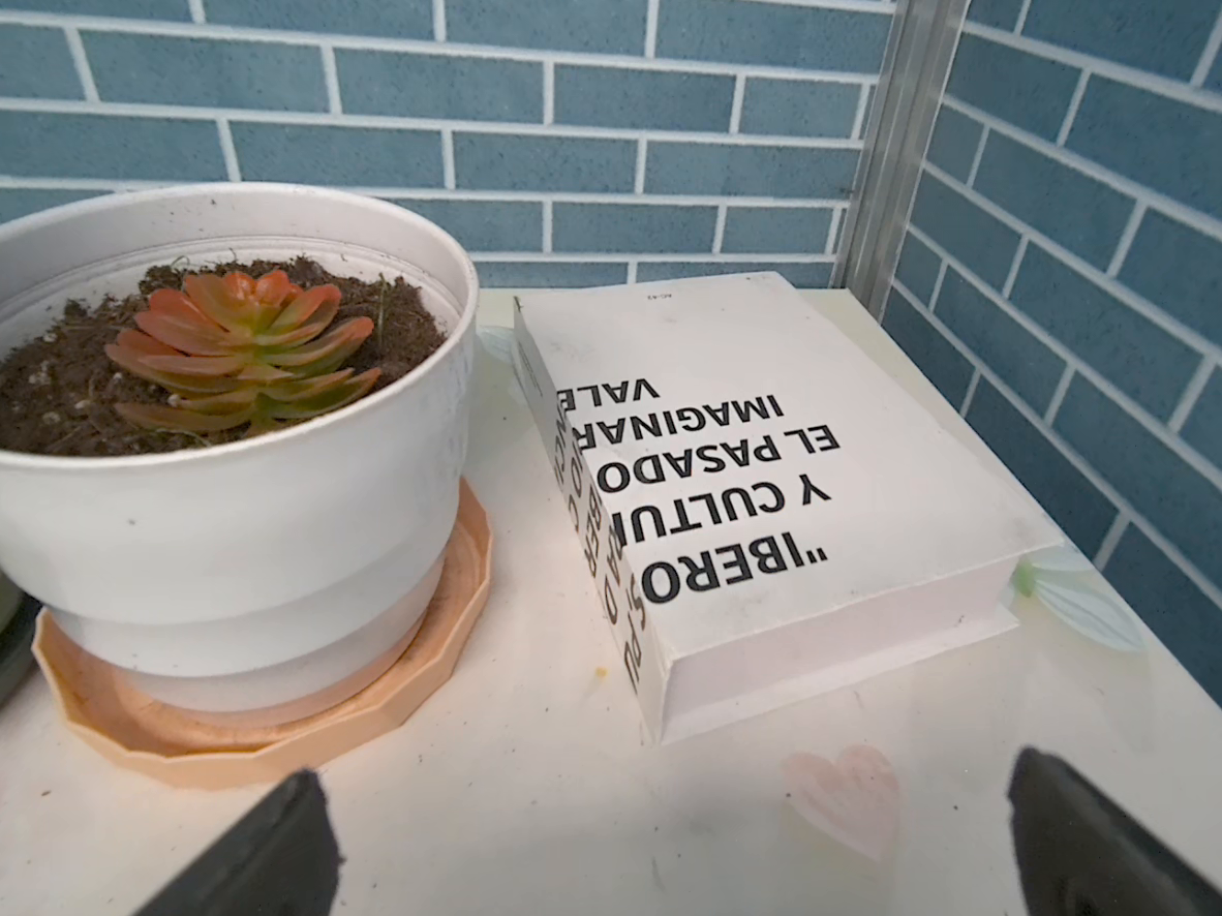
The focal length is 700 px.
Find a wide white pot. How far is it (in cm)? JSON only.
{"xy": [235, 570], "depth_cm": 15.9}
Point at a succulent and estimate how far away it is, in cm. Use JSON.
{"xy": [235, 341], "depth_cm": 18.9}
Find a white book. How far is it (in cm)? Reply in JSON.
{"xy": [806, 540], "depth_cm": 25.3}
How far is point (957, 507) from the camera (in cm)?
27.5
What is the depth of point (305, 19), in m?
0.402
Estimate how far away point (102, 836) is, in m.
0.191
